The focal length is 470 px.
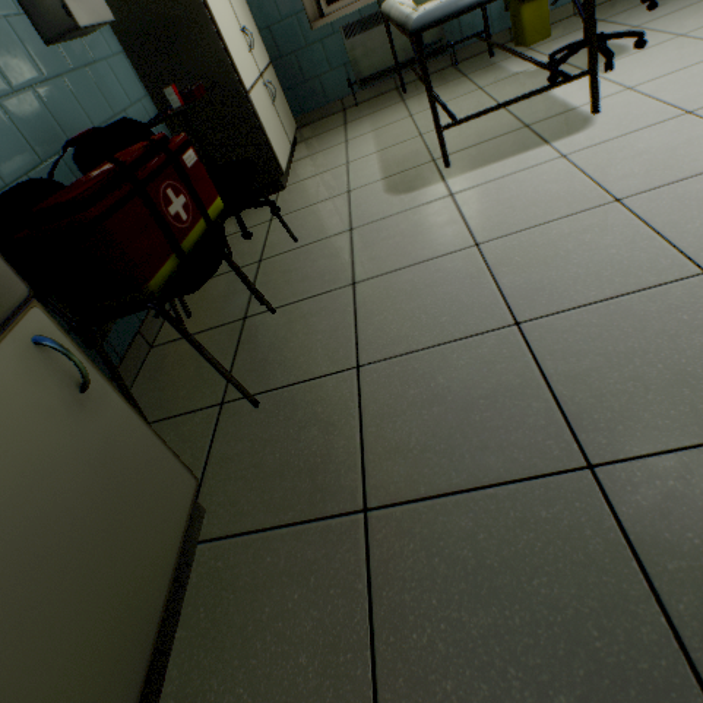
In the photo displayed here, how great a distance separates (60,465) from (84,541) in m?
0.14

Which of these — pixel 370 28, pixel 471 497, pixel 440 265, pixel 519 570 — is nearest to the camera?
pixel 519 570

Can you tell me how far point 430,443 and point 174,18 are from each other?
8.73 feet

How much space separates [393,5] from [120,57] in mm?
1614

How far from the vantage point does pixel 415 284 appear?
69.0 inches

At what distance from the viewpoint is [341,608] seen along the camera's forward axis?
1.01 meters

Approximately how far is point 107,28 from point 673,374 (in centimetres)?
311

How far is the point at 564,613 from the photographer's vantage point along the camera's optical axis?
2.89ft

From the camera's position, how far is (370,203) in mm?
2427

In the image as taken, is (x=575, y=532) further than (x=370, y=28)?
No

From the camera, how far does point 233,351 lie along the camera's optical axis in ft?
6.05

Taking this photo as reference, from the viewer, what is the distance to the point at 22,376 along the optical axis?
0.80 metres

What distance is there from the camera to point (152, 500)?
1055 millimetres

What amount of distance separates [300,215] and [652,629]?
234 cm

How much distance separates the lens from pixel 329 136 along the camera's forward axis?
368 centimetres

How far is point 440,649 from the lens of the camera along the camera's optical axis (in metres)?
0.90

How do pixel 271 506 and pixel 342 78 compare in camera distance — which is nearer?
pixel 271 506

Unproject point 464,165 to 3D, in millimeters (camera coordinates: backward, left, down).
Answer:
(-2370, -572, -961)

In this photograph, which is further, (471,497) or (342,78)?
(342,78)

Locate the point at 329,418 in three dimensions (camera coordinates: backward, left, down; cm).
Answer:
(-140, 7, 19)

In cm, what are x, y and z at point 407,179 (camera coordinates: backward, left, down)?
(-250, -30, -95)

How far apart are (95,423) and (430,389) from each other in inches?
33.6

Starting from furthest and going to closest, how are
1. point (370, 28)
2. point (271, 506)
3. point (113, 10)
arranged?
point (370, 28) → point (113, 10) → point (271, 506)
